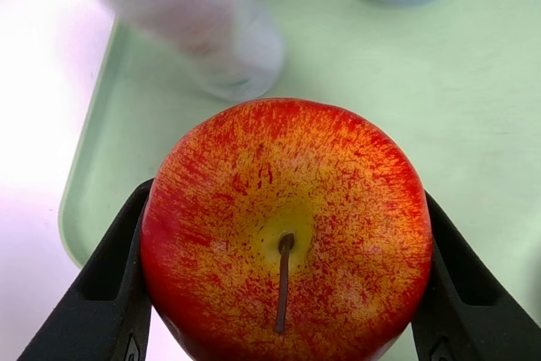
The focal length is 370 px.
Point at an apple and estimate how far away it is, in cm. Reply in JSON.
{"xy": [287, 241], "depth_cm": 8.3}
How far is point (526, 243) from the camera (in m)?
0.18
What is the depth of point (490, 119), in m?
0.18
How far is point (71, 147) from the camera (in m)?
0.23
